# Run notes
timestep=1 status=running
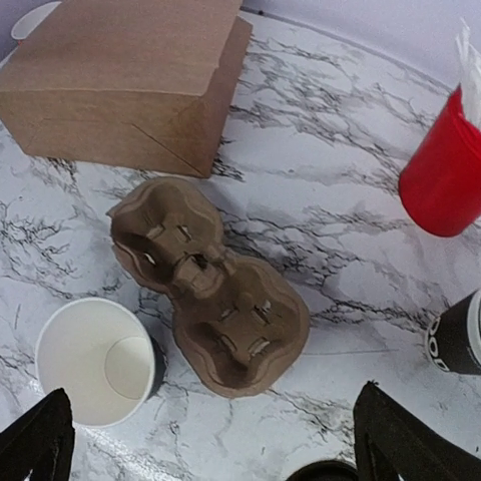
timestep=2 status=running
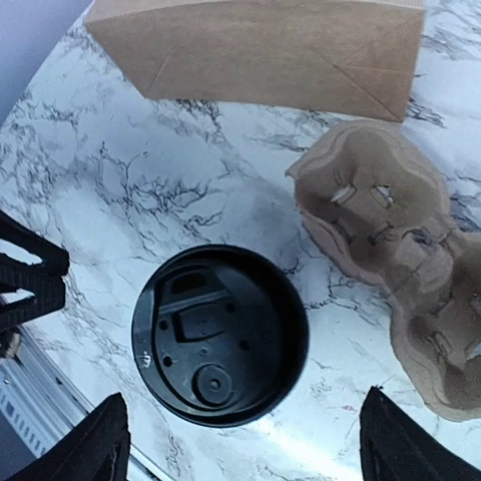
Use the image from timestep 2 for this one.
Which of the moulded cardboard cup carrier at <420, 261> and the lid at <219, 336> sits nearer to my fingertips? The lid sits closer.
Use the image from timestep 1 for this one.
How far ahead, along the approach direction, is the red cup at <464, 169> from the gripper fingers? 18.0 cm more.
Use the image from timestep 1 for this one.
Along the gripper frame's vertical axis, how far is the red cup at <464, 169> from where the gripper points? That's 3.5 cm up, gripper frame.
